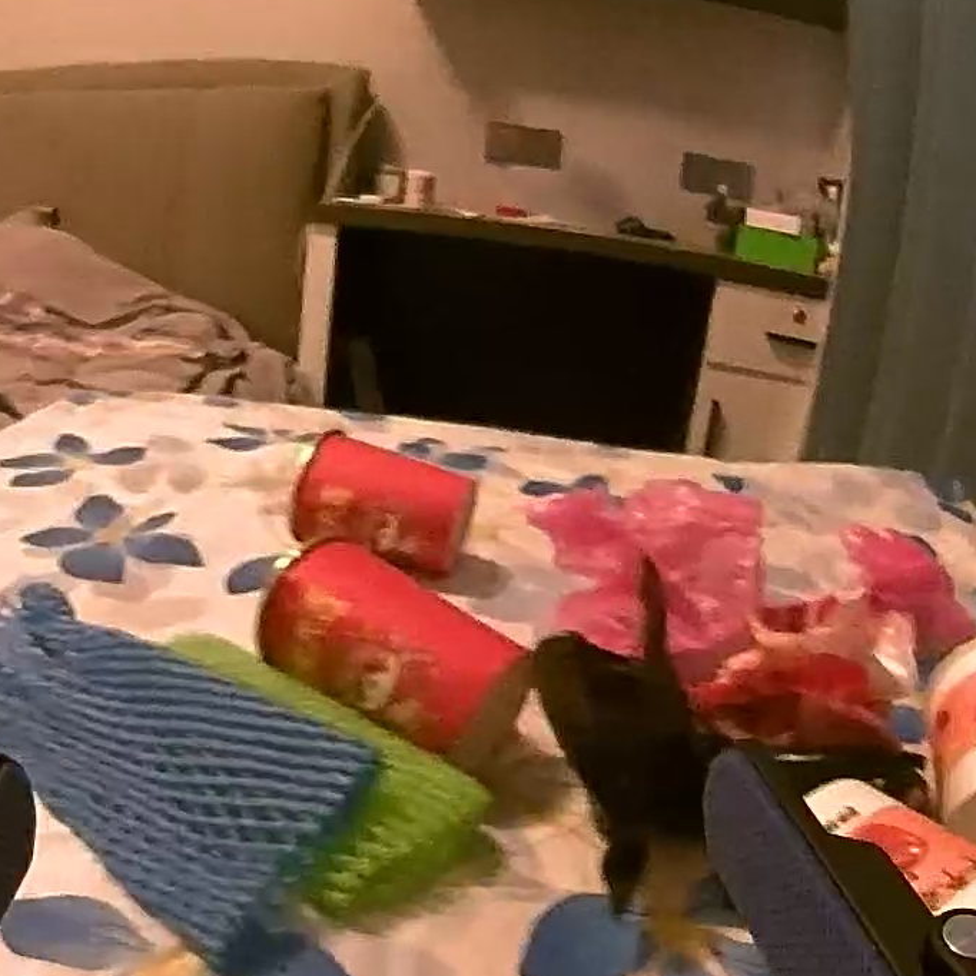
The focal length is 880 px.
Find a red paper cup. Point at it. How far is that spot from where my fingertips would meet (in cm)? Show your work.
Where the fingertips would meet: at (368, 750), depth ~ 13.1 cm
Red paper cup: at (345, 623), depth ~ 29.4 cm
Ahead = object depth - fingertip depth = 29.4 - 13.1 = 16.3 cm
Right of the fingertips ~ -0.8 cm
Down from the fingertips ~ -0.1 cm
Distance = sqrt(ahead**2 + right**2 + down**2) = sqrt(16.3**2 + (-0.8)**2 + (-0.1)**2) = 16.3 cm
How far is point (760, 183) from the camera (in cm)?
182.2
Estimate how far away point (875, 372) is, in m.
1.151
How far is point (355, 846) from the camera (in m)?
0.237
